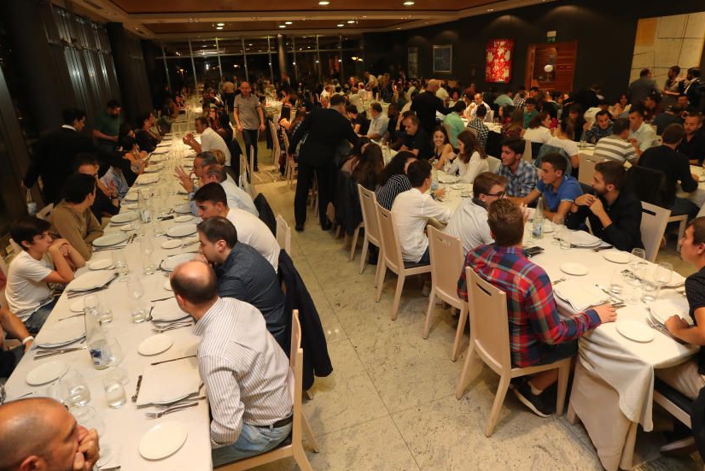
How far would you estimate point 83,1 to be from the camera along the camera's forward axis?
768cm

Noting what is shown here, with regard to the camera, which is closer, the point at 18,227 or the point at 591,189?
the point at 18,227

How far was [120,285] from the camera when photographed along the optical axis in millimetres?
2727

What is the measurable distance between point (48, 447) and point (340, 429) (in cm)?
182

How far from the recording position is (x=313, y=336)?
8.28ft

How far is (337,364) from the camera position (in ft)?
10.5

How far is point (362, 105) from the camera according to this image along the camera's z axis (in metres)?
11.8

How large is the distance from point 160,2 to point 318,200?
5828mm

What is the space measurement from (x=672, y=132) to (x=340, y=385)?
12.7 feet

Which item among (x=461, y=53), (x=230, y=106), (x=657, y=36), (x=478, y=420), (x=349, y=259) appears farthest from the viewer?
(x=461, y=53)

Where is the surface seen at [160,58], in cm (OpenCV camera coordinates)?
(-819, -759, 1900)

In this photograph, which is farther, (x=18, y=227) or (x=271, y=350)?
(x=18, y=227)

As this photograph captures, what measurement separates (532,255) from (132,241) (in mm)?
2917

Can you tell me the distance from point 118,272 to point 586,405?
2883mm

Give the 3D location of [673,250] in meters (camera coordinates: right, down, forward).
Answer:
(3.39, 0.16, 4.58)

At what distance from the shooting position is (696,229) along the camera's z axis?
1.97 m

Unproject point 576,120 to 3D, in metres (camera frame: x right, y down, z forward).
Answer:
(3.36, -1.71, 6.49)

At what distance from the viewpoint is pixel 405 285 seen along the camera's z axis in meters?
4.24

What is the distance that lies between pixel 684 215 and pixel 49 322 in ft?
17.4

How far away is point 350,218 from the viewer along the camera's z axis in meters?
4.82

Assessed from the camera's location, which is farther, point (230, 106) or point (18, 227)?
point (230, 106)

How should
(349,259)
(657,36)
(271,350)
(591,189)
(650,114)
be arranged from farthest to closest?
1. (657,36)
2. (650,114)
3. (349,259)
4. (591,189)
5. (271,350)

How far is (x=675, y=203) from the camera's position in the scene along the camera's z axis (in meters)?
4.29
